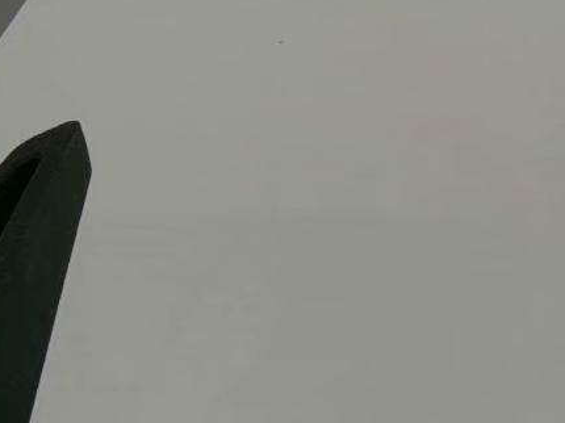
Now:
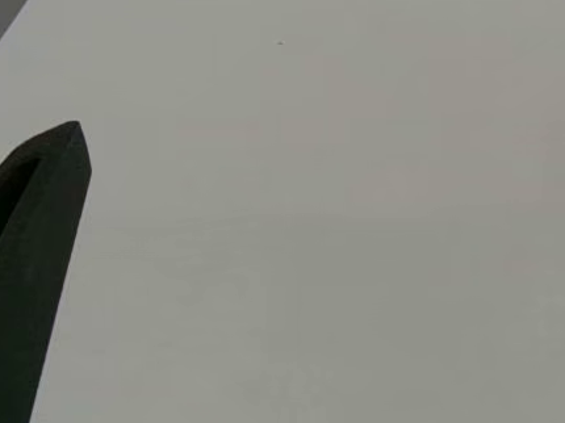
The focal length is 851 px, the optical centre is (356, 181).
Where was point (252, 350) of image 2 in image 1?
[253, 349]
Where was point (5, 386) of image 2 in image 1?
on the gripper
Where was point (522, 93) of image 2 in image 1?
[523, 93]
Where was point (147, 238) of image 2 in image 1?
[147, 237]
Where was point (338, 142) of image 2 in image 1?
[338, 141]
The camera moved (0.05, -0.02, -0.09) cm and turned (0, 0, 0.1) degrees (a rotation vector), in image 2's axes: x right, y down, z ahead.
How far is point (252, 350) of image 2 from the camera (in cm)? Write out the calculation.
In image 1: (253, 349)
Lens distortion: small
With the camera's turn undone = (253, 349) rotated by (0, 0, -0.1) degrees = (253, 349)
Disparity in x = 253 - 252 = 1 px, too small to triangulate
Depth ≈ 34.7 cm
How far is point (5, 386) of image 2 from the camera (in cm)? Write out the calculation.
In image 1: it moves with the camera, so can't triangulate
Depth ≈ 9.1 cm
